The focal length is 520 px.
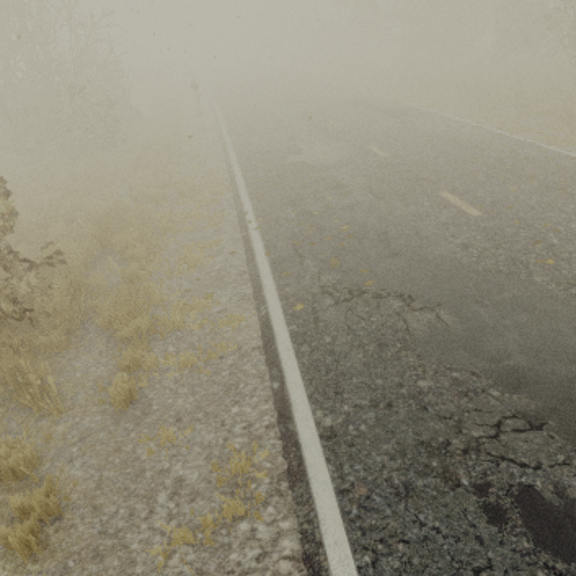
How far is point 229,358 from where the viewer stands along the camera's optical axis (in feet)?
20.4

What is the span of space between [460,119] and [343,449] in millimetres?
14964

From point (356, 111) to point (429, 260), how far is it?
46.4 ft

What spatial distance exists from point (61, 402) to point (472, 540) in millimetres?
4566

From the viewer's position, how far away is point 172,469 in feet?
15.3

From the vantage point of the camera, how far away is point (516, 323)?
564 centimetres

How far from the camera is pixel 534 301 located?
6.02 metres

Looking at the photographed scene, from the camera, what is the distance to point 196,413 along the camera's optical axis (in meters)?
5.35

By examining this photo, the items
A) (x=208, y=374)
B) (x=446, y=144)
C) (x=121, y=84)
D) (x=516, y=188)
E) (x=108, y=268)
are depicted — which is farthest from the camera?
(x=121, y=84)

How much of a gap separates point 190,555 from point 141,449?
1419 millimetres

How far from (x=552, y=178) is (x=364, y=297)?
574cm

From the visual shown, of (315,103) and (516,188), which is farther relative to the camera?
(315,103)

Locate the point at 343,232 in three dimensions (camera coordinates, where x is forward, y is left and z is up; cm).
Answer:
(894, -94, 90)

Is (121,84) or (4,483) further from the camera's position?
(121,84)

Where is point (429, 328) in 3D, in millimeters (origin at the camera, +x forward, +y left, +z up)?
(5825, -1591, -475)

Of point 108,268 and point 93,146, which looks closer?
point 108,268

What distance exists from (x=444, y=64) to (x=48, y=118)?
2315 cm

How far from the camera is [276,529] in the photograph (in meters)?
3.86

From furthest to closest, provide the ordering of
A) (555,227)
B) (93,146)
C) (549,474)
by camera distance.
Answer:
1. (93,146)
2. (555,227)
3. (549,474)

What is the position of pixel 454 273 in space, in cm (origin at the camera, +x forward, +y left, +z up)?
(694, -220, 17)

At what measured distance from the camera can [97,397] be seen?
230 inches

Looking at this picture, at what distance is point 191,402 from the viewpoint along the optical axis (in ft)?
18.2
